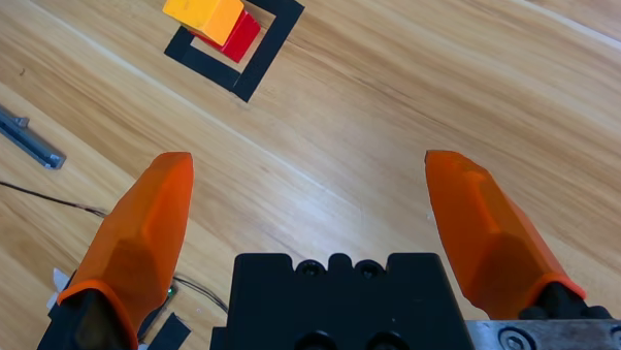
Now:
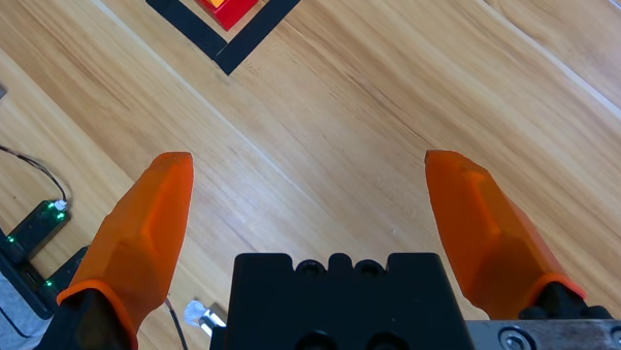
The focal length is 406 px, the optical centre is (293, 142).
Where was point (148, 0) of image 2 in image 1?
[165, 52]
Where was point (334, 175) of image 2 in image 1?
[361, 173]
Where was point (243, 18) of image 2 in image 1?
[250, 47]
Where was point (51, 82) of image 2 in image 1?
[99, 141]
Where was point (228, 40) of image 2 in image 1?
[241, 71]
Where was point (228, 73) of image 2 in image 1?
[246, 100]
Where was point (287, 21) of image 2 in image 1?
[289, 41]
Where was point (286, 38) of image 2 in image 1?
[291, 57]
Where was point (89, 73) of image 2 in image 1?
[129, 127]
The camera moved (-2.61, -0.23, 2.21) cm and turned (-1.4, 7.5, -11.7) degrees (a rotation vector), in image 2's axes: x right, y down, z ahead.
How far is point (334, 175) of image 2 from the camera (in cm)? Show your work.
Match in image 1: (361, 173)
Lens distortion: small
With the camera's turn undone = (361, 173) rotated by (1.4, -7.5, 11.7) degrees = (301, 170)
Shift in x = 301 − 334 = -33 px
Pixels from centre = 301 − 293 = 8 px
Depth = (focal length × move right − pixels from centre × move ahead) ÷ shift = (406 × (-2.61) − 8 × 2.21) ÷ (-33) = (-1059.66 − 17.68) ÷ (-33) = -1077.34 ÷ (-33) = 32.6 cm
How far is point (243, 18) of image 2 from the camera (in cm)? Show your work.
Match in image 1: (250, 47)
Lens distortion: small
With the camera's turn undone = (250, 47) rotated by (1.4, -7.5, 11.7) degrees = (217, 22)
Shift in x = 217 − 243 = -26 px
Pixels from centre = 217 − 293 = -76 px
Depth = (focal length × move right − pixels from centre × move ahead) ÷ shift = (406 × (-2.61) − (-76) × 2.21) ÷ (-26) = (-1059.66 − (-167.96)) ÷ (-26) = -891.7 ÷ (-26) = 34.3 cm
